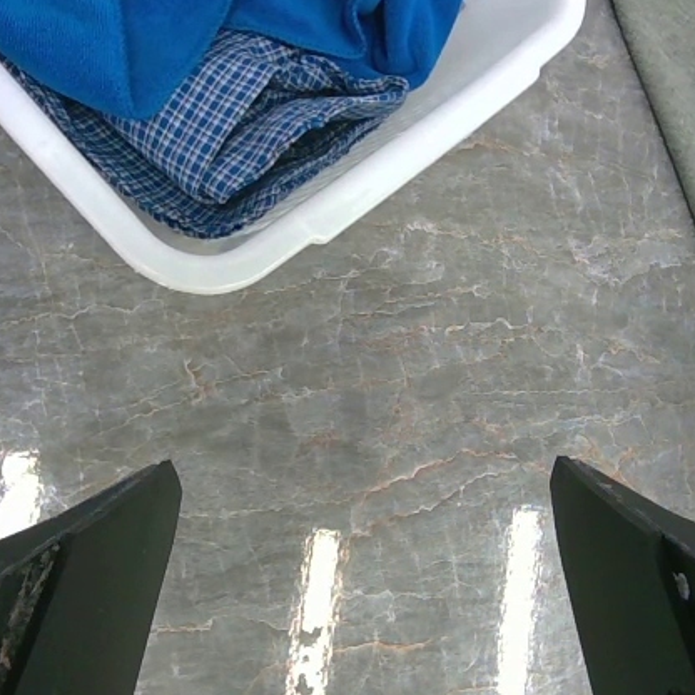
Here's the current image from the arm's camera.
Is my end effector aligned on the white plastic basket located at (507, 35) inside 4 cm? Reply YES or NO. NO.
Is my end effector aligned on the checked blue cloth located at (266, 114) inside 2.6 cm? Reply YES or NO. NO.
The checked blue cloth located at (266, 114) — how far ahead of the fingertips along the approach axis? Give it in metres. 0.197 m.
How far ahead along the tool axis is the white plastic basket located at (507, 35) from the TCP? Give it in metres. 0.259 m.
